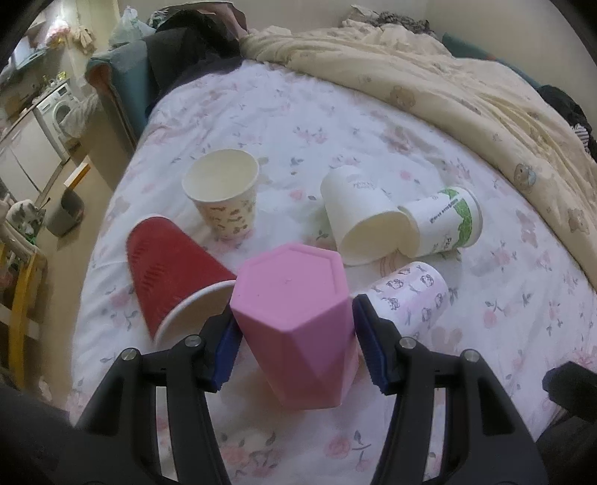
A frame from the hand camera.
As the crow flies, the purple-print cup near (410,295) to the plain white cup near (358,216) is 7.0 cm.
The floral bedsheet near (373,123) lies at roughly 36.6 cm from the camera.
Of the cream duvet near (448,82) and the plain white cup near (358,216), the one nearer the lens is the plain white cup.
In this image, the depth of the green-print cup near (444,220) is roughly 17.8 cm.
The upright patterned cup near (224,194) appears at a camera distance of 17.6 cm.
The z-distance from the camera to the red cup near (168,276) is 12.3 cm.
